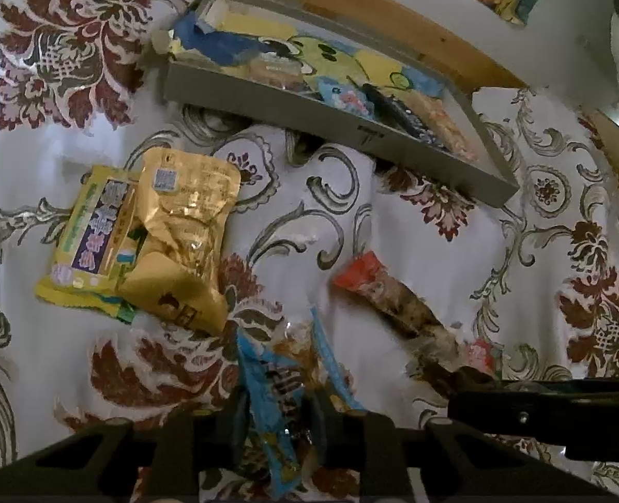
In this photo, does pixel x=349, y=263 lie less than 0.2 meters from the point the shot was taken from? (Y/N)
N.
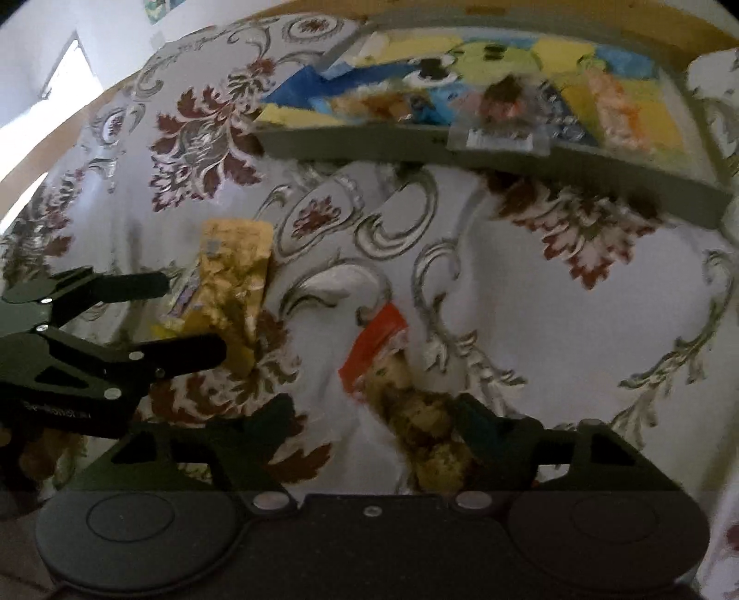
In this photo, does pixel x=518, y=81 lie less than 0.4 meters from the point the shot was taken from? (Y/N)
Y.
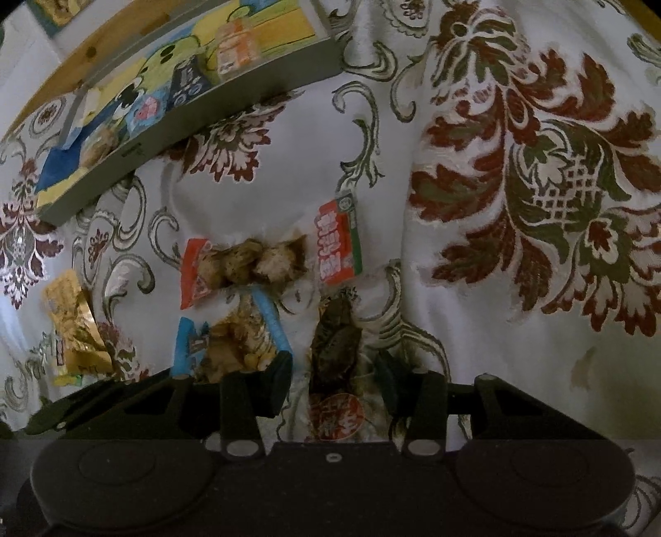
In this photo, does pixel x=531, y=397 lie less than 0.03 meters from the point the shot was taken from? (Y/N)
N.
